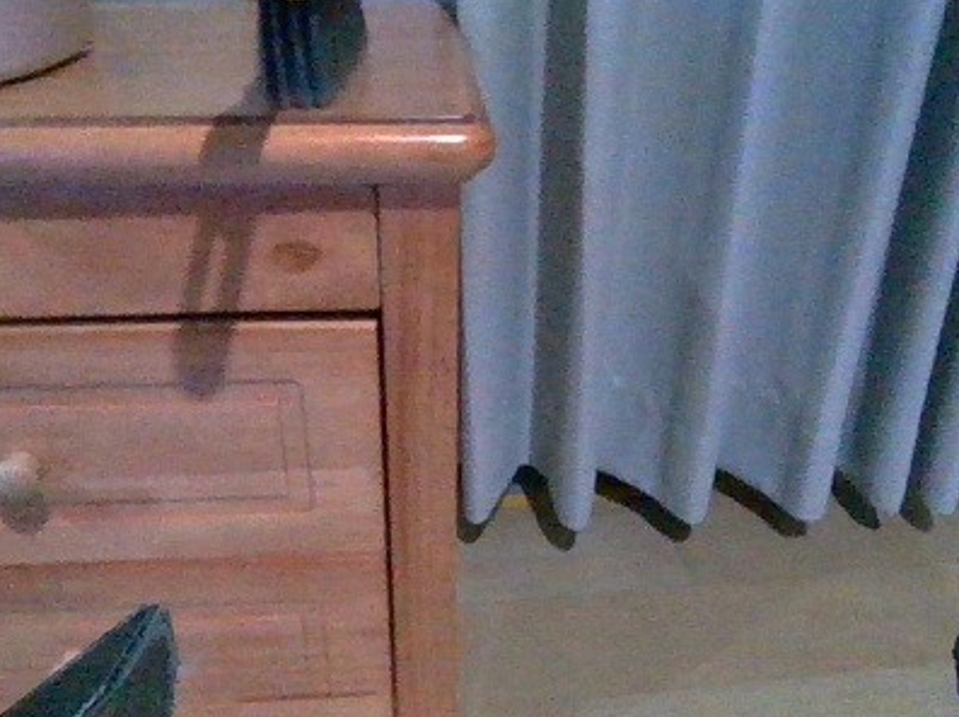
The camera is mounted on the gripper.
Right now, the brush at pixel (295, 44) is 42.9 centimeters from the gripper tips.
Measured at the fingertips, my distance to the smooth beige handle at pixel (15, 476) is 44.3 centimeters.
Counting only the direction the gripper points, the wooden nightstand at pixel (80, 344) is ahead of the jaw tips by 34.4 centimeters.
